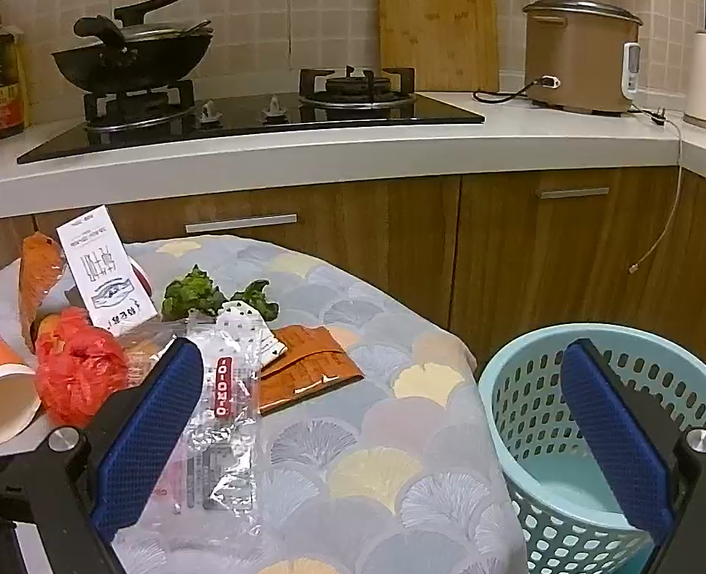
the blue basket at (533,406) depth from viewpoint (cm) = 48.9
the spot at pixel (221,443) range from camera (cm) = 26.6
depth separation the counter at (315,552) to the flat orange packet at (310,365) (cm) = 11.6
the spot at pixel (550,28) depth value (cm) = 74.1
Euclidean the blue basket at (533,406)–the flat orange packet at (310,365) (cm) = 29.7
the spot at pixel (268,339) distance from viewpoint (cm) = 34.1
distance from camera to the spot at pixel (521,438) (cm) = 50.4
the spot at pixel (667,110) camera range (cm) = 98.4
